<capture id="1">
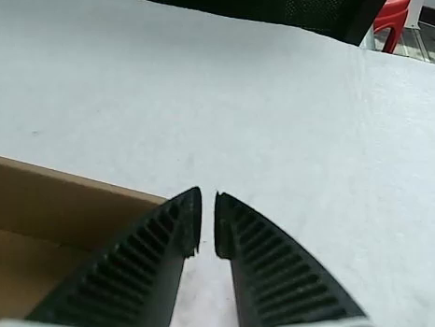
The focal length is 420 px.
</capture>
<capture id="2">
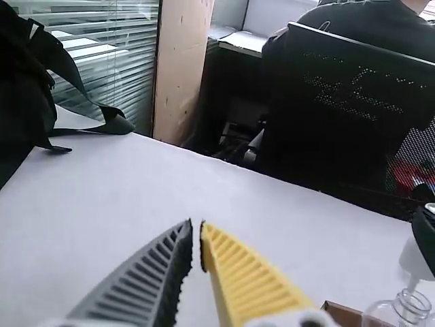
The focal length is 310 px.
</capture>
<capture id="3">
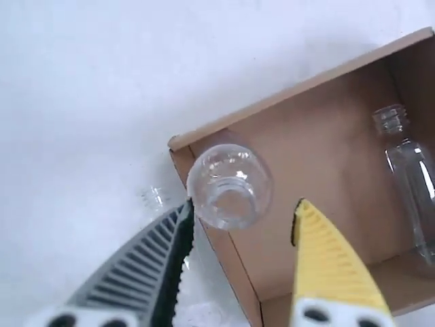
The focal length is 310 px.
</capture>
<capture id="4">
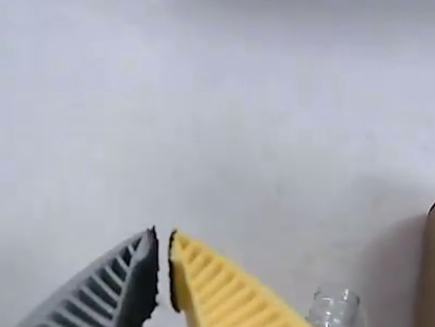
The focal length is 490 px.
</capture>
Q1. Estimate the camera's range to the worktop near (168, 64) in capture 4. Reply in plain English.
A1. It's 0.313 m away.

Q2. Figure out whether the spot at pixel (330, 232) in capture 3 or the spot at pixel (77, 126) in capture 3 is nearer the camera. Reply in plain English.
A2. It's the spot at pixel (330, 232) in capture 3.

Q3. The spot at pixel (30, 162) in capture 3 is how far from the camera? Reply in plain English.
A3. Maybe 0.224 m.

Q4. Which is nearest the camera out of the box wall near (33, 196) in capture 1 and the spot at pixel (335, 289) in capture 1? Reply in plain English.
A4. Closer: the spot at pixel (335, 289) in capture 1

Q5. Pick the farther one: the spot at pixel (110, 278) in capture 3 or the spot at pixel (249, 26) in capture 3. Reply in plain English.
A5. The spot at pixel (249, 26) in capture 3 is deeper.

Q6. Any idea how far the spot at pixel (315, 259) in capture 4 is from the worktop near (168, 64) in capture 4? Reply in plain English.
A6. ~0.153 m

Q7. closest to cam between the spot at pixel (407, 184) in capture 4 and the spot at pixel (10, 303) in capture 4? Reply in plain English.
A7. That would be the spot at pixel (10, 303) in capture 4.

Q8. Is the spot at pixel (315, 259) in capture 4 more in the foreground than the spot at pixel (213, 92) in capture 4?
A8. yes

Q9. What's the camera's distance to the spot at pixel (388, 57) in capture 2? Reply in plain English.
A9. I'd say 0.513 m.

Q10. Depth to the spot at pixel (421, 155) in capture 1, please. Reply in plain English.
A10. Estimated at 0.306 m.

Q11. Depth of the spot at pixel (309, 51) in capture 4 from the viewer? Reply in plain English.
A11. It's 0.326 m away.

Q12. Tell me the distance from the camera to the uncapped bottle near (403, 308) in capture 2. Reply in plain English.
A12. Depth: 0.190 m.

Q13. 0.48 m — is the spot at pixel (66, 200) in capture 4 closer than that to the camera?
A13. yes

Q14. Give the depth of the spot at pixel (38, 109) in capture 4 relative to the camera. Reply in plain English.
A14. Close to 0.285 m.

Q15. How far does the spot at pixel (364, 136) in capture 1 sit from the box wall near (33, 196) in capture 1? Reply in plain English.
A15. roughly 0.229 m

